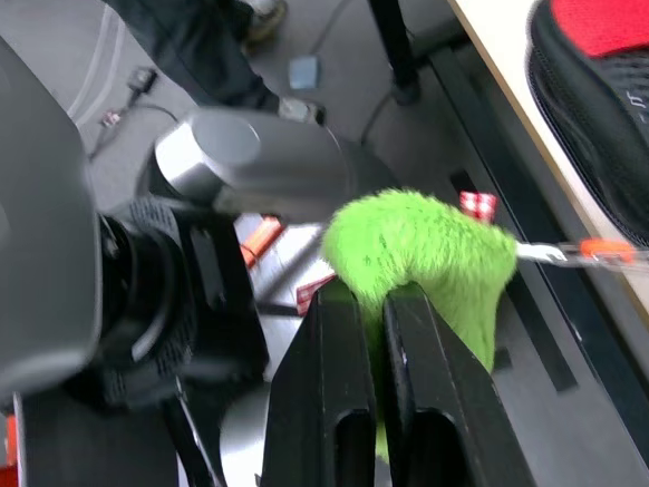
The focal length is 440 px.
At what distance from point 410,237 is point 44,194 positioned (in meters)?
0.098

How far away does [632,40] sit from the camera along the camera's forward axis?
0.147 meters

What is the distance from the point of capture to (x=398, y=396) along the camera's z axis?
65mm

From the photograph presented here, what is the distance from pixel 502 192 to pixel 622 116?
0.767 meters

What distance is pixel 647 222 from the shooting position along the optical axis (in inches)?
5.79

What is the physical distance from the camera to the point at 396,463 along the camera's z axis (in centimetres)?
6.7

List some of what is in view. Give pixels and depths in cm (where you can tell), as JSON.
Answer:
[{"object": "fluffy green ball", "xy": [415, 255], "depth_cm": 9.0}, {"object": "small chain", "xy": [593, 251]}]

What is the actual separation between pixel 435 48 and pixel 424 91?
9.9cm

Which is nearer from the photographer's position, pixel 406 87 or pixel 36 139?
pixel 36 139

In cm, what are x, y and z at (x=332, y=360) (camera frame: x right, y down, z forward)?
(0.1, 1.8, 6.6)

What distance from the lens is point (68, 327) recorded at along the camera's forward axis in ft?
0.383

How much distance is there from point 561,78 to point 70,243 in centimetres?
17.1

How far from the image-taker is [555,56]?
0.158 metres

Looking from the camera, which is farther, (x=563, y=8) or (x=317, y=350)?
(x=563, y=8)

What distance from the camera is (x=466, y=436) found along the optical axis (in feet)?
0.193

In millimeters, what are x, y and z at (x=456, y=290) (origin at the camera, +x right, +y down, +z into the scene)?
(29, 10, 98)

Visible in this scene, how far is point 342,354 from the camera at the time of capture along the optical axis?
0.067m

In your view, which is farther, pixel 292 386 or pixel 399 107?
pixel 399 107
